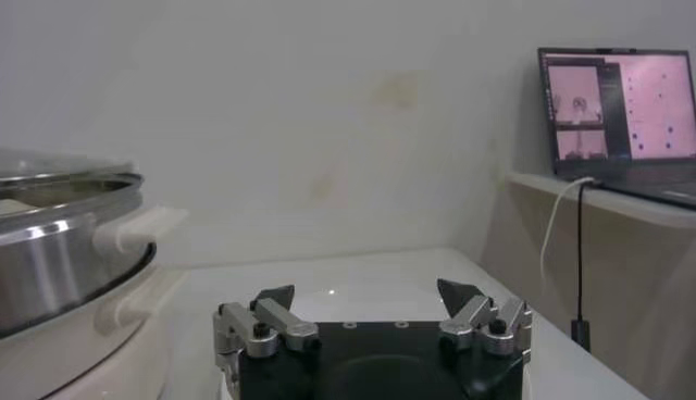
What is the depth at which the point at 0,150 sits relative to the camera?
578mm

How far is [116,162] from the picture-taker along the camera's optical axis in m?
0.612

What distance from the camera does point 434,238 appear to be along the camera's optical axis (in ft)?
2.514

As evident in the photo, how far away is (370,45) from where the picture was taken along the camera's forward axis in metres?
0.653

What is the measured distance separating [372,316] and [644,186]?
46.1 centimetres

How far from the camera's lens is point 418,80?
686mm

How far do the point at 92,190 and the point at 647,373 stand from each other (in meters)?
1.299

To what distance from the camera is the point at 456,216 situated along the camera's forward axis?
0.766 m

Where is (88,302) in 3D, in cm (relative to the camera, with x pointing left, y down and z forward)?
(19.1, 7.0, 25.8)

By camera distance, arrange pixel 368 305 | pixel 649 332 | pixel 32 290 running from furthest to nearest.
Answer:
pixel 649 332 > pixel 368 305 > pixel 32 290

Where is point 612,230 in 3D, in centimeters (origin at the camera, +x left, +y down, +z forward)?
(-60.4, 5.6, 81.7)

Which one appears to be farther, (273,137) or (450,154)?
(450,154)

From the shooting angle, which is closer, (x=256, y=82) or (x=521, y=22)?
(x=256, y=82)

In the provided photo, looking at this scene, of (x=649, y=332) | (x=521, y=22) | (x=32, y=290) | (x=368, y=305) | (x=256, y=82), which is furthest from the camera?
(x=649, y=332)

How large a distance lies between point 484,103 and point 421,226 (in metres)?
0.280

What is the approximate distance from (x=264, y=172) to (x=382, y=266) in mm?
281

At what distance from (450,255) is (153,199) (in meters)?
0.569

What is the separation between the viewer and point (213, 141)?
2.092 ft

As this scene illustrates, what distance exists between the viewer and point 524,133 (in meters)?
0.756

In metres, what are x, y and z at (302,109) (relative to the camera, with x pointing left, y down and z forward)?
(0.088, -0.178, 0.655)

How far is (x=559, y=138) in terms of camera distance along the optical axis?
0.679 m

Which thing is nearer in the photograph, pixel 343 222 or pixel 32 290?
pixel 32 290

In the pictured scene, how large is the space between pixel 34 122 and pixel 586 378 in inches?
33.79
